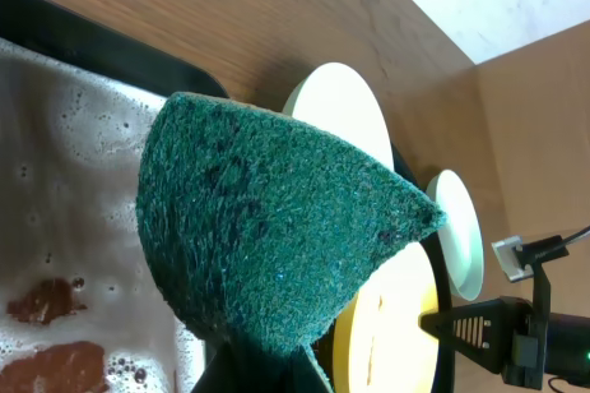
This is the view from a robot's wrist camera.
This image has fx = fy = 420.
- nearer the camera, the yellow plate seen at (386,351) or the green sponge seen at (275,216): the green sponge
